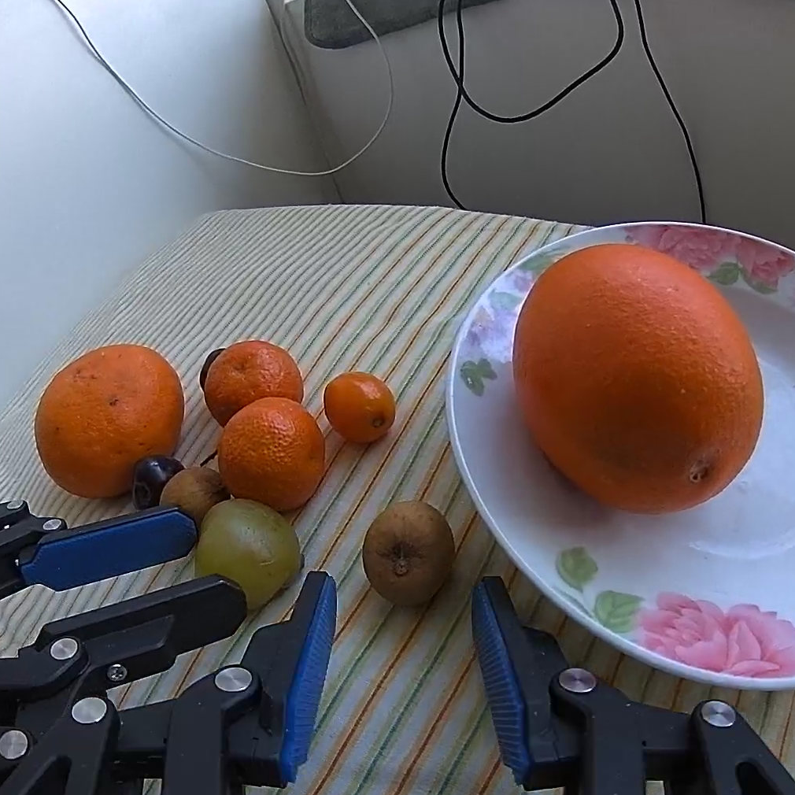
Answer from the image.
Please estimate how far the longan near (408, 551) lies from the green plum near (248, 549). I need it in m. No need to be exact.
0.05 m.
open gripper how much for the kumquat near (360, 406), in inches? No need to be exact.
1 in.
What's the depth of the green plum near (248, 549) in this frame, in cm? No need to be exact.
13 cm.
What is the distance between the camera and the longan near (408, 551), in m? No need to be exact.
0.12 m.
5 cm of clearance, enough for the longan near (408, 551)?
Yes.
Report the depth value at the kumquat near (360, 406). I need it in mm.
164 mm.
